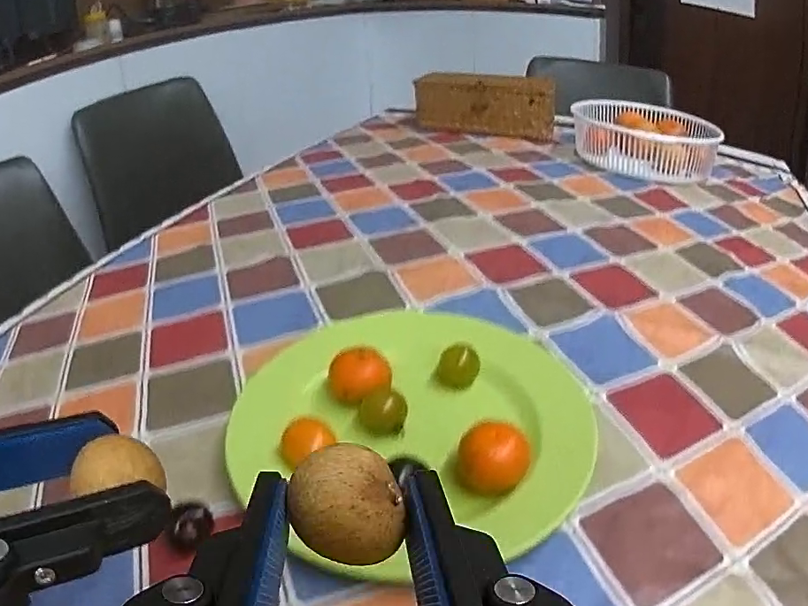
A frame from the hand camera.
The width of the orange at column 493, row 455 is 0.038 meters.
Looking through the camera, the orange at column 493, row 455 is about 0.268 meters away.
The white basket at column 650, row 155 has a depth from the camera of 0.697 meters.
